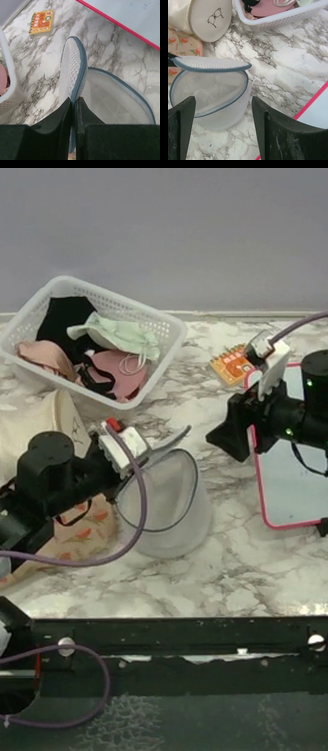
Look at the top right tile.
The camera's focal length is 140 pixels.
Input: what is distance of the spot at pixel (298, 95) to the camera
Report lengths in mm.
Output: Around 408 millimeters.
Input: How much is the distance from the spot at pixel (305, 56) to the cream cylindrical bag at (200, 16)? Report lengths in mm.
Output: Approximately 316 millimeters.
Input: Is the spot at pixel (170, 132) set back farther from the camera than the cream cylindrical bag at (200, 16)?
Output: nope
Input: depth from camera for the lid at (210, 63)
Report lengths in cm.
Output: The depth is 22.7 centimeters.
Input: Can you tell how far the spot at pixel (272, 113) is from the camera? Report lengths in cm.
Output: About 9.8 centimeters from the camera.
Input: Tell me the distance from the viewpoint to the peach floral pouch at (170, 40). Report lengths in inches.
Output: 17.5 inches or so.
